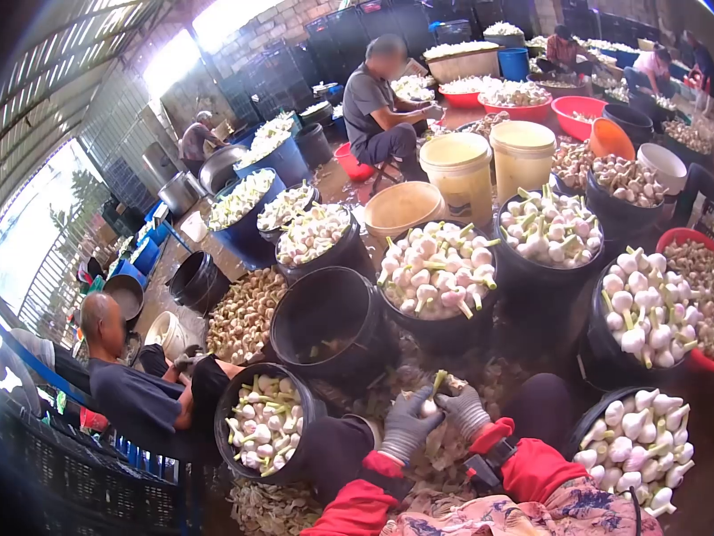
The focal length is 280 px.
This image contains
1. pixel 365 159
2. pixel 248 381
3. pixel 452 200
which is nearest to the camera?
pixel 248 381

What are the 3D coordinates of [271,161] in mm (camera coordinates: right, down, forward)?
(-727, -887, 2125)

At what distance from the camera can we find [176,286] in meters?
1.572

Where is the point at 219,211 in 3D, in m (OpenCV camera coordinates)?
(-0.966, -0.393, 1.745)

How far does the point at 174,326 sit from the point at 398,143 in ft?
5.235

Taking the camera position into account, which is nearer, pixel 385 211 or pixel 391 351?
pixel 391 351

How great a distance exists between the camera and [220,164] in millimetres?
2464

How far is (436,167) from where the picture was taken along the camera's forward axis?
1121mm

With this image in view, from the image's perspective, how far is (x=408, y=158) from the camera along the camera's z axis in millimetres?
1388

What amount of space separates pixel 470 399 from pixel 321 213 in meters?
0.952

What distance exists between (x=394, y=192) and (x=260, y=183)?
98.0cm

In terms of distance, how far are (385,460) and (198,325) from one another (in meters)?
1.989

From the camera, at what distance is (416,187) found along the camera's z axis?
1122 mm

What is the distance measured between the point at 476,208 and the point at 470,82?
227.5 cm

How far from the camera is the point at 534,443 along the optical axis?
0.998 ft

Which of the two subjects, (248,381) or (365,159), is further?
(365,159)

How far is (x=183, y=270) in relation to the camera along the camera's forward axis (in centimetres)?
161.4

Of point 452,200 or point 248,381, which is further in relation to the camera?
point 452,200

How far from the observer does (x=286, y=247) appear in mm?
1099

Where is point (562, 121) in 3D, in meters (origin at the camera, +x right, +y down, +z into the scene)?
(1.547, -1.166, 1.469)

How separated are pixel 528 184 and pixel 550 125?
1.600 m

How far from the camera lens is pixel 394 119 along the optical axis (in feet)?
4.281

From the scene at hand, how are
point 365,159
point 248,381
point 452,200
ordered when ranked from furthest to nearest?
point 365,159 > point 452,200 > point 248,381
